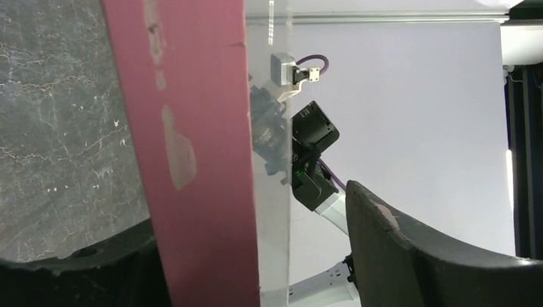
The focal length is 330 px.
In camera coordinates, the spot at pixel 1,127 has a depth of 8 inches.
From the viewpoint of this photo, the spot at pixel 429,172 is 39 inches away.
Given the spot at pixel 53,177 and the spot at pixel 456,129, the farther one from the lens is the spot at pixel 456,129.
In camera coordinates, the spot at pixel 319,121 has a depth of 19 inches.
For the spot at pixel 136,244 versus the spot at pixel 324,44, closer to the camera is the spot at pixel 136,244.
Going straight from the spot at pixel 324,44 to the spot at pixel 1,127 covers 36 inches.
In the real scene, the spot at pixel 53,177 and the spot at pixel 136,244 are separated by 9 inches, point to point.
A straight line from the spot at pixel 429,172 to the spot at pixel 456,129 would be 6 inches long.
